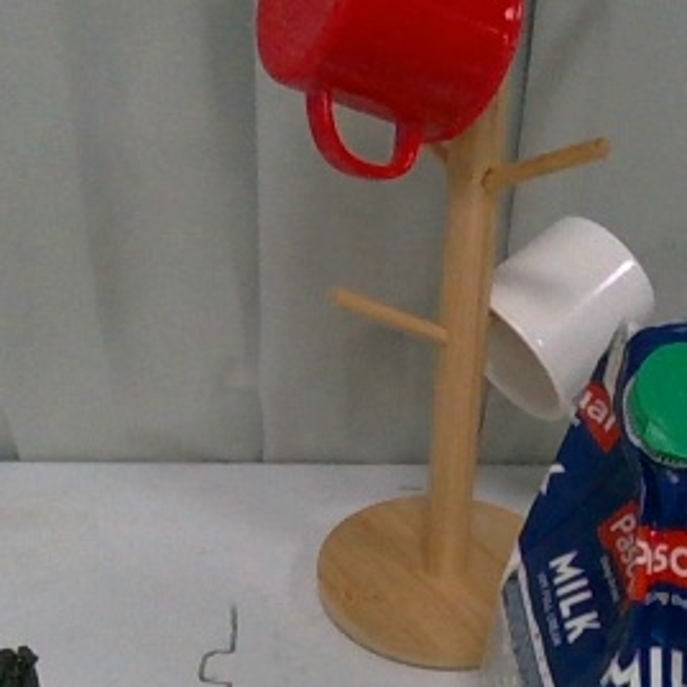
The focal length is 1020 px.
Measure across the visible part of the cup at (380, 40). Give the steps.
True size ≈ 8.8 cm
Edges: (260, 0), (502, 82)
Size in the image = sqrt((502 - 260)^2 + (82 - 0)^2) = 256 px
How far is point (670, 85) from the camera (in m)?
0.465
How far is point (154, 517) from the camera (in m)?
0.566
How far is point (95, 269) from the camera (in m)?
0.514
